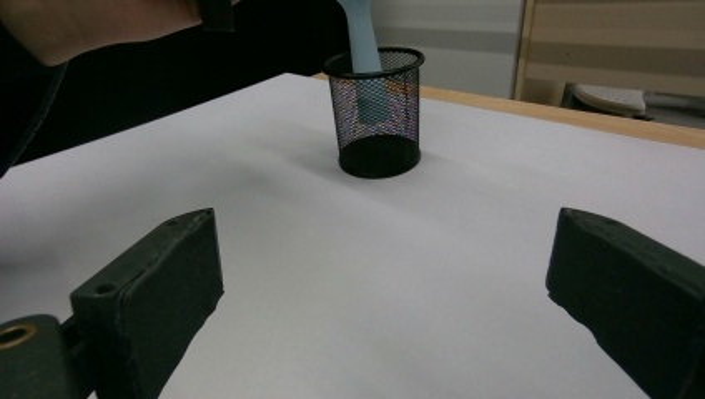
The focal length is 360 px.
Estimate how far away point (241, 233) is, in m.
0.290
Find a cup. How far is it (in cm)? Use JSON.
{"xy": [373, 95], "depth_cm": 29.3}
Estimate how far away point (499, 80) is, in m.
1.434
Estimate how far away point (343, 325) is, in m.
0.208
